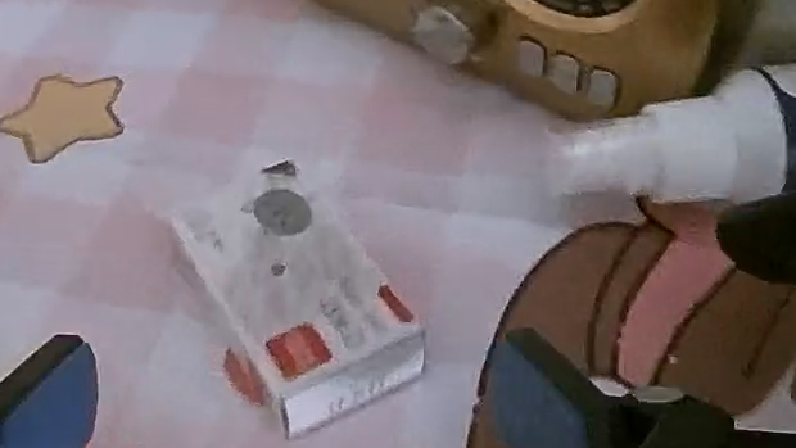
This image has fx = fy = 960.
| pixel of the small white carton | (298, 299) |
